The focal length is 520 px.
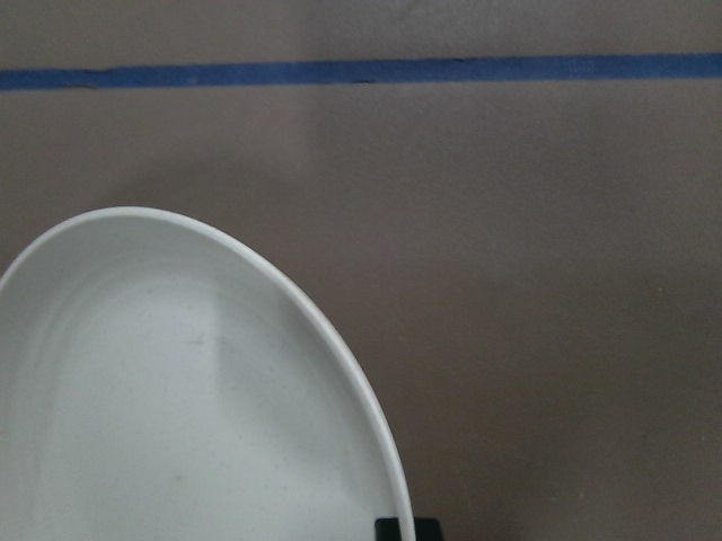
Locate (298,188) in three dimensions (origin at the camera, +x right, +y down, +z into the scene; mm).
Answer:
(-30, -37, 242)

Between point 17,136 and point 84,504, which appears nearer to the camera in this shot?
point 84,504

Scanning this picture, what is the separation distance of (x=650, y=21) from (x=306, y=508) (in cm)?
24.1

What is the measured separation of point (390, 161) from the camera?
0.776 ft

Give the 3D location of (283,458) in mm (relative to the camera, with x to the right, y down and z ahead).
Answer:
(-29, 69, 190)

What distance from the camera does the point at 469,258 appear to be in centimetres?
23.2

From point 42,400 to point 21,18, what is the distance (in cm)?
19.0

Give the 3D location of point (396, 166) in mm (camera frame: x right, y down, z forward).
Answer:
(15, -47, 236)

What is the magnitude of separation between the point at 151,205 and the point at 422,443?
0.556ft

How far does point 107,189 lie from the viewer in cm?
25.5

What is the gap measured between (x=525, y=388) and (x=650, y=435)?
0.055m

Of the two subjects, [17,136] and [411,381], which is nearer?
[411,381]

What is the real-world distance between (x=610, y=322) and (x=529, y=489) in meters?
0.081

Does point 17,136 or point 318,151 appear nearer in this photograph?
point 318,151

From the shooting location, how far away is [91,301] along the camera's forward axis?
0.209 m

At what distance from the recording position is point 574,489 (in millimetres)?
227

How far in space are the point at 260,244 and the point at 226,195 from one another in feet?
0.093

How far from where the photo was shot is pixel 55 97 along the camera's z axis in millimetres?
259

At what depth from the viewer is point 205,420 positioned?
0.199 m

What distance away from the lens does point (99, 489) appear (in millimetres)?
216

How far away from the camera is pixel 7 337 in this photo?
21.5 centimetres
